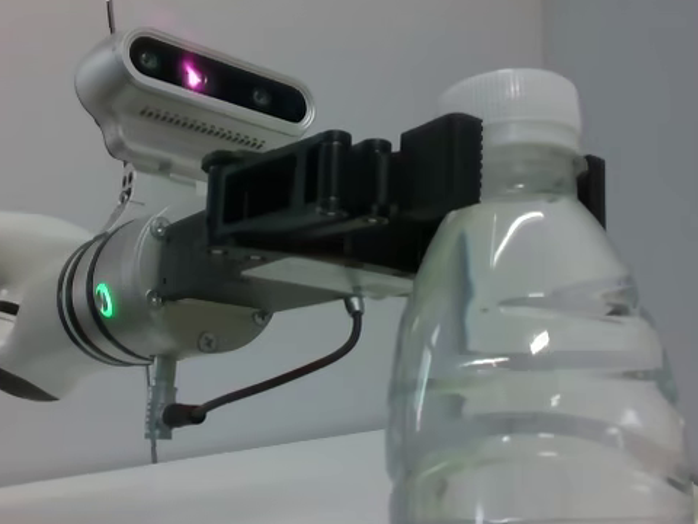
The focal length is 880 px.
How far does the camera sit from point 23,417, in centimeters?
Looks like 73.3cm.
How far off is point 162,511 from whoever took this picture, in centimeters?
Somewhere near 66.1cm.
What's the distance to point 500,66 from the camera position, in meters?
I'd say 0.846m.
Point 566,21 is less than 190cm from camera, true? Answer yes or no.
yes
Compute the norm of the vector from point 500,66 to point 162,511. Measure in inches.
Roughly 19.9in in a straight line.
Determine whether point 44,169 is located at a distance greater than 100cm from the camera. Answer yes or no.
no
